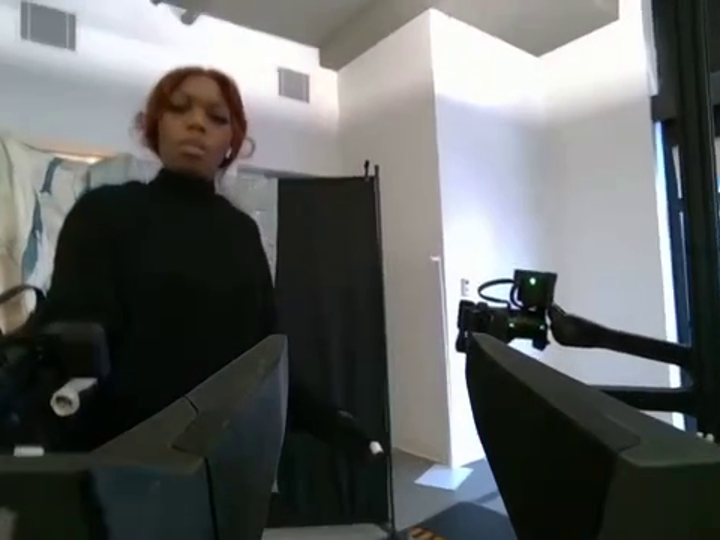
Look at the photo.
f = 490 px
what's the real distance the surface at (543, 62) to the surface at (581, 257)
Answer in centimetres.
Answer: 164 centimetres
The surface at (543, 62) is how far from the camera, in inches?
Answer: 161 inches
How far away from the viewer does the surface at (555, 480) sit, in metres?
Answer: 0.07 metres
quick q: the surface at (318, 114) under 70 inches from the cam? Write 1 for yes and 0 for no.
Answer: 0
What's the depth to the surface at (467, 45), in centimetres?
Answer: 365 centimetres
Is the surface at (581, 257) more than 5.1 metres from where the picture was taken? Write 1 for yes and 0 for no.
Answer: 0
